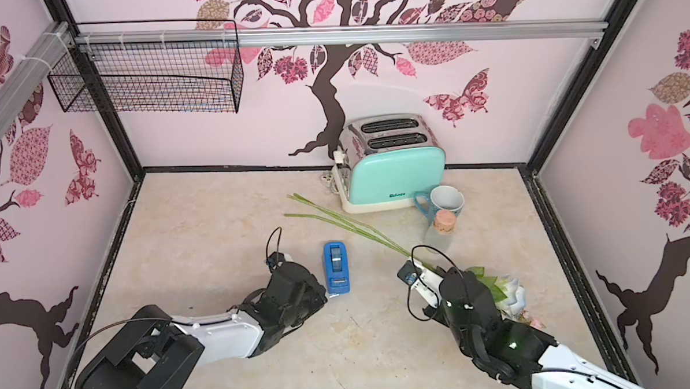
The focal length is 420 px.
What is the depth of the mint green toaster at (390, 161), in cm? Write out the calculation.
Actual size ≈ 24.5 cm
Opposite edges: (390, 113), (390, 209)
Apparent size = 209 - 113 = 96 px
Depth = focal length × actual size / apparent size = 420 × 24.5 / 96 = 107.2 cm
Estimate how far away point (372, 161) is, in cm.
100.9
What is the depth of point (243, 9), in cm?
91.3
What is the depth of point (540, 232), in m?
1.098
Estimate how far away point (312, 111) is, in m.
1.134
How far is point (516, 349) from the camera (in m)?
0.574
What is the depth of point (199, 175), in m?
1.236
